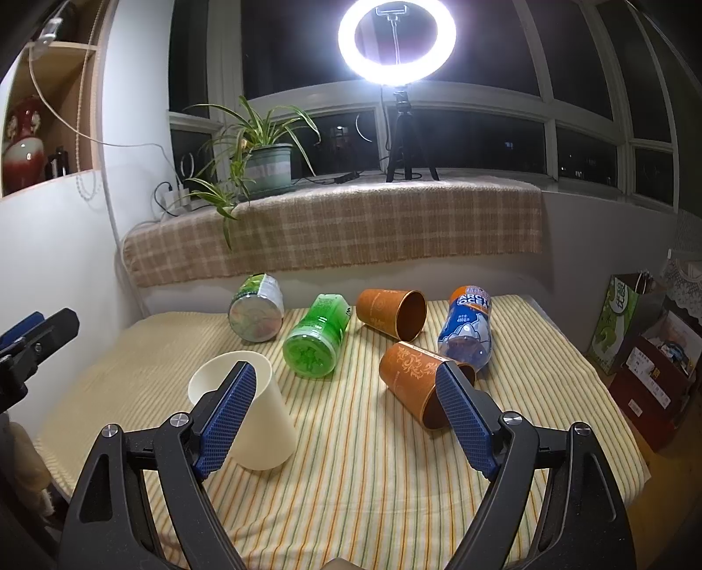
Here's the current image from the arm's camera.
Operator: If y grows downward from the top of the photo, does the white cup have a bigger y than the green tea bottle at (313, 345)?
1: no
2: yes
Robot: 2
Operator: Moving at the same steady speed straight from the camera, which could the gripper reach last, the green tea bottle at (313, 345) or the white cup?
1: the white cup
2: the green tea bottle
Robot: 2
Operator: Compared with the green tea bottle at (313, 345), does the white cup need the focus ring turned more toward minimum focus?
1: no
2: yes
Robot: 2
